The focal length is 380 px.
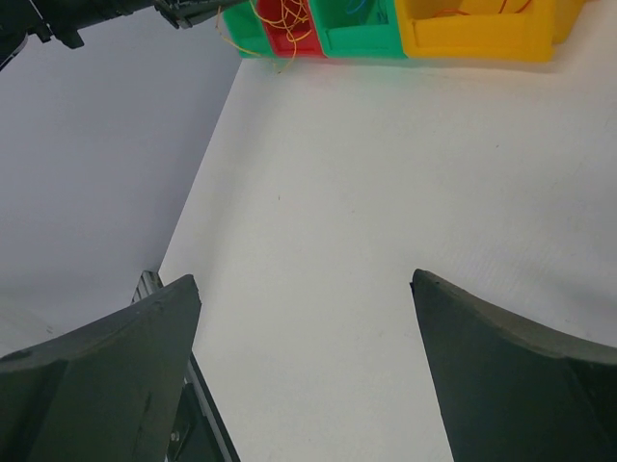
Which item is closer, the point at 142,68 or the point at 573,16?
the point at 573,16

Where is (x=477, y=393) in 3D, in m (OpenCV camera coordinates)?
(0.042, 0.040, 0.094)

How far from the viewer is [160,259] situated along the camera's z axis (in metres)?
0.815

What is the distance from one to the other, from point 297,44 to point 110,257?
1.859 ft

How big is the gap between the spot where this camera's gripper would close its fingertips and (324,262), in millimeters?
234

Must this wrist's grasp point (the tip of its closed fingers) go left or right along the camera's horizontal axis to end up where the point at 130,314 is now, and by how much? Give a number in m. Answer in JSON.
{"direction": "left", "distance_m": 0.047}

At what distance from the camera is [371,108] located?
15.05 inches

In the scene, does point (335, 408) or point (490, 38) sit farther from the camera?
point (335, 408)

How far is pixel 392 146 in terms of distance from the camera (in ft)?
1.143

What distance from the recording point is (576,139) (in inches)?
9.16

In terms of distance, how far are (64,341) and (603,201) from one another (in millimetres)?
264

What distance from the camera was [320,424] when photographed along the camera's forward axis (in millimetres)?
338

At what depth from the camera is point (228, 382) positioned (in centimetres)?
46.8

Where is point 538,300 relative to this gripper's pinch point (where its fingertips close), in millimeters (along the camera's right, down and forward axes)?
(141, 22, 79)

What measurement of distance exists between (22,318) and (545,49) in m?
0.894

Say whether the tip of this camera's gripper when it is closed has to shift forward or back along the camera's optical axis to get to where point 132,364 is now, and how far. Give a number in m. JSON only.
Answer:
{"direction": "back", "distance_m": 0.057}

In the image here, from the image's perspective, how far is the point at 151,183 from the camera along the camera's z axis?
736 mm

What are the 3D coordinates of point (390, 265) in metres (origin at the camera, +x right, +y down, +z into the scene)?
(0.069, 0.025, 0.319)

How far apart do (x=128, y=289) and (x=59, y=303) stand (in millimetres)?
128

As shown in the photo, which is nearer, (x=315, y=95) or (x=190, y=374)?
(x=315, y=95)

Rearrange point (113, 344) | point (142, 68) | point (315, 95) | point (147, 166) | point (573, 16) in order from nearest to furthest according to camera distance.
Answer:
1. point (113, 344)
2. point (573, 16)
3. point (315, 95)
4. point (142, 68)
5. point (147, 166)

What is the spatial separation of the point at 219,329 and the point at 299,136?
0.280 metres

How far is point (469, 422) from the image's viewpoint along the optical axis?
0.327ft

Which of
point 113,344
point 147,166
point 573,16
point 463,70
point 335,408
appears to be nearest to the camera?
point 113,344

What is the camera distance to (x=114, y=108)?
0.646 m

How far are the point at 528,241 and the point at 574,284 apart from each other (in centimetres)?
3.7

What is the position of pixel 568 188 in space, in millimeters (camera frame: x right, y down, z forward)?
(160, -30, 230)
